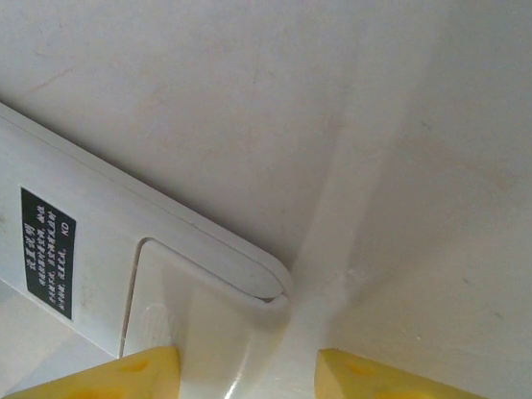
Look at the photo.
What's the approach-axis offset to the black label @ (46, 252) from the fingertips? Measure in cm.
1.4 centimetres.
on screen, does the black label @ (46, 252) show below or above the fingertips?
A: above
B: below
A
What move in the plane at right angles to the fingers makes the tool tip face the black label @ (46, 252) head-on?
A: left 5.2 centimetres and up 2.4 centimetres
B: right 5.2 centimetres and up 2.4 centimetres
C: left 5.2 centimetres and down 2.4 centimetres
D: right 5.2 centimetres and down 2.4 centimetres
A
